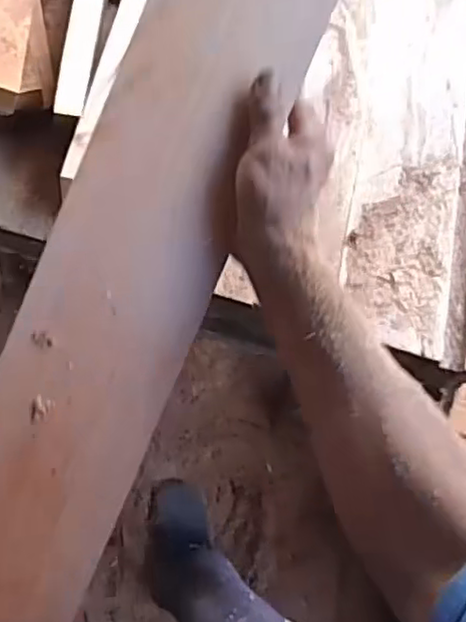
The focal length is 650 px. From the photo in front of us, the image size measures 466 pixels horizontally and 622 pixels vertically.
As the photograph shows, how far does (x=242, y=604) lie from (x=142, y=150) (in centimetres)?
53.7

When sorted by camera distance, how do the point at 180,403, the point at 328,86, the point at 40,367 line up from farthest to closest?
the point at 180,403, the point at 328,86, the point at 40,367

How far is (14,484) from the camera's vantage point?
45.6cm

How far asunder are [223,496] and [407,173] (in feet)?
2.510

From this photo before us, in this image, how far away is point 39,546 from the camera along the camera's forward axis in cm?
46.5

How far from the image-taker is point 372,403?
414 mm

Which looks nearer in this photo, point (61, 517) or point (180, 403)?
point (61, 517)

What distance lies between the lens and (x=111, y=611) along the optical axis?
4.215ft

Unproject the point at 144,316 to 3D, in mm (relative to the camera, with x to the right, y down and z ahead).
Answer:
(-67, 4, 468)

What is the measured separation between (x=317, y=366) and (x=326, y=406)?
2.6 cm

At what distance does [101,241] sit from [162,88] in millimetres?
117

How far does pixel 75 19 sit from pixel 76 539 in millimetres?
682

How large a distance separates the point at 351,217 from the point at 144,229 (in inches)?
20.87

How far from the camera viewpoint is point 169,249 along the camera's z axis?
0.465 meters

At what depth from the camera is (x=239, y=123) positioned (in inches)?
18.43

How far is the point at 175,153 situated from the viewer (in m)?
0.462

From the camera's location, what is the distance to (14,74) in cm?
75.3

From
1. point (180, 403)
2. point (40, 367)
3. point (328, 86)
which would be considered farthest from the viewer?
point (180, 403)

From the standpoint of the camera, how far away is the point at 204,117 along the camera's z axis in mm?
467

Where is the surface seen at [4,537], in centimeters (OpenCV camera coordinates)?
(-16.9, 16.7, 45.9)

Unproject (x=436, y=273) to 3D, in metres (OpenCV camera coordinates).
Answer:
(0.262, -0.050, 0.932)

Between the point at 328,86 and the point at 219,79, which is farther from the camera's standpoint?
the point at 328,86

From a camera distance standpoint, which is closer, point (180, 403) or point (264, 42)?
point (264, 42)
